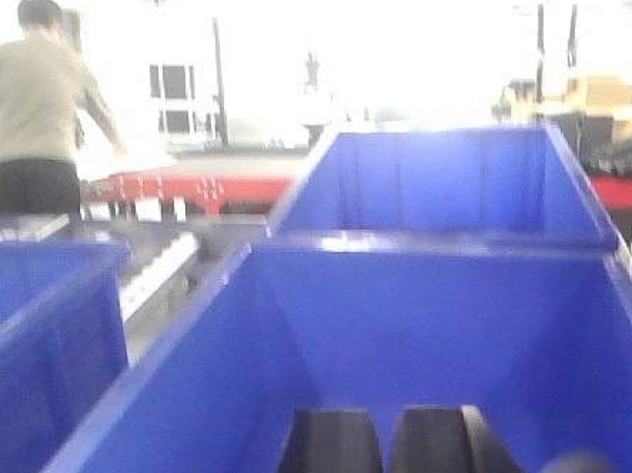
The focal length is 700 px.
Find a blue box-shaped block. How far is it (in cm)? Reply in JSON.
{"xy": [508, 183], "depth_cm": 111.7}
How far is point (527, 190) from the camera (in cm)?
111.9
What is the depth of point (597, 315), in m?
0.627
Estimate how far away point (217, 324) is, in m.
0.570
